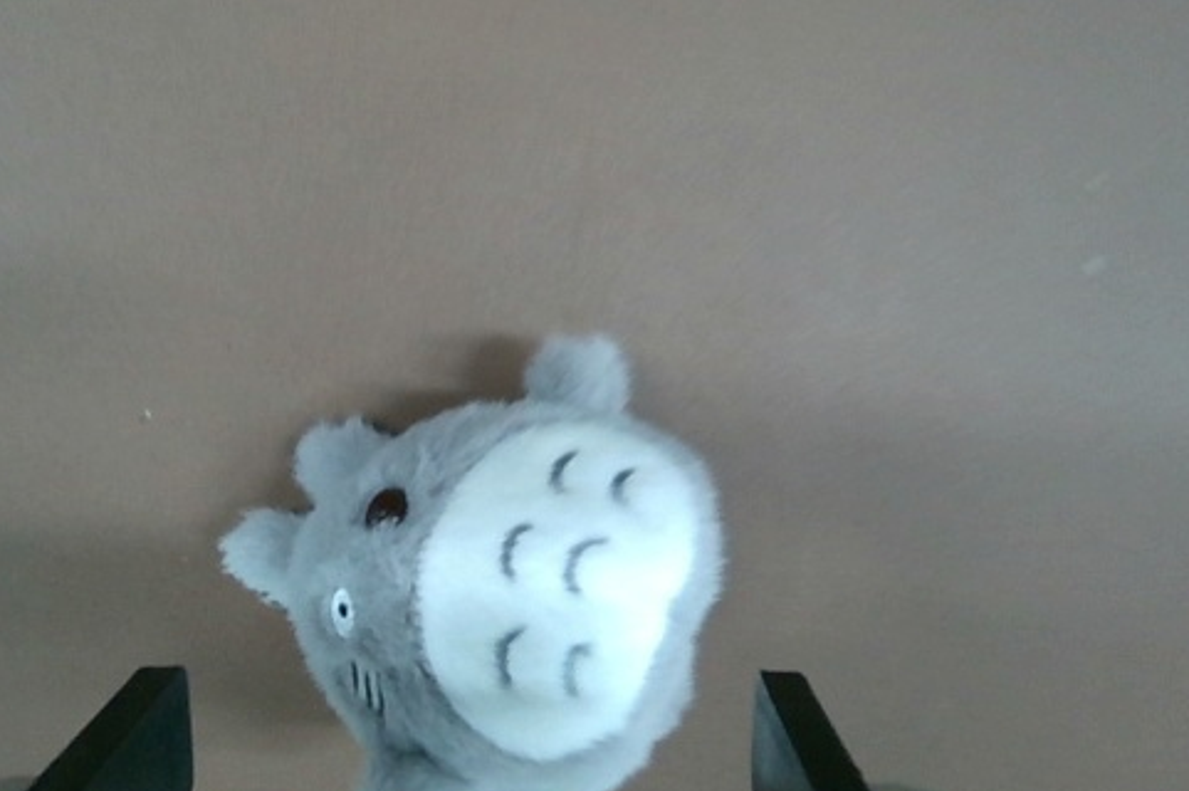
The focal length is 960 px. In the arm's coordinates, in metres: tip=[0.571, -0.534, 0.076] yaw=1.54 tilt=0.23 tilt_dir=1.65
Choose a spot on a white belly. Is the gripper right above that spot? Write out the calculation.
White belly: pixel (512, 589)
Going straight down, the gripper lands at: (463, 703)
Offset right in the image ≈ 0.010 m
Offset up in the image ≈ 0.020 m
Image right, in the arm's axes = (cos(yaw), sin(yaw)) = (cos(1.54), sin(1.54)) = (0.031, 1.000)
Image up, in the arm's axes = (-sin(yaw), cos(yaw)) = (-1.000, 0.031)
Move = offset right · image right + offset up · image up = 0.010 · (0.031, 1.000) + 0.020 · (-1.000, 0.031) = (-0.020, 0.011) m
Goal = tip + move = (0.571, -0.534) + (-0.020, 0.011) = (0.551, -0.523) m
Length of the move = √((-0.020)² + 0.011²) = 0.023 m
Lined up (within 0.02 m)? 0.023 ≥ 0.02, so no
